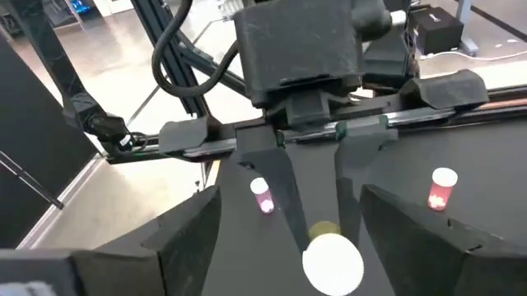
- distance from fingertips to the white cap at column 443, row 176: 12.4 inches
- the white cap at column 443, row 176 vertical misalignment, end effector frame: down by 3.7 inches
